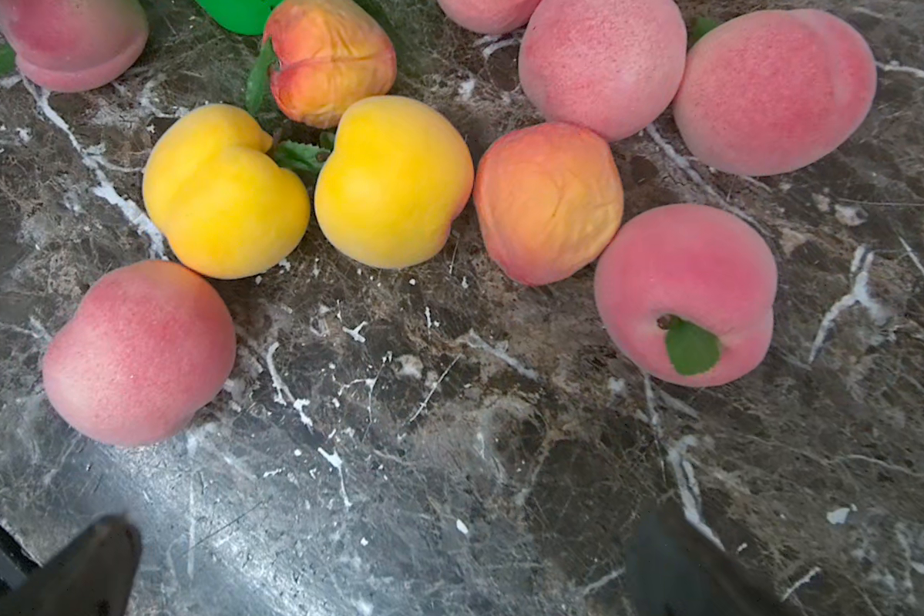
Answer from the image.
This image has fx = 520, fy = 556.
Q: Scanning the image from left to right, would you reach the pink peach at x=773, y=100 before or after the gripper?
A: after
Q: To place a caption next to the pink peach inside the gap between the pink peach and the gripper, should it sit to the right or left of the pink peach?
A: left
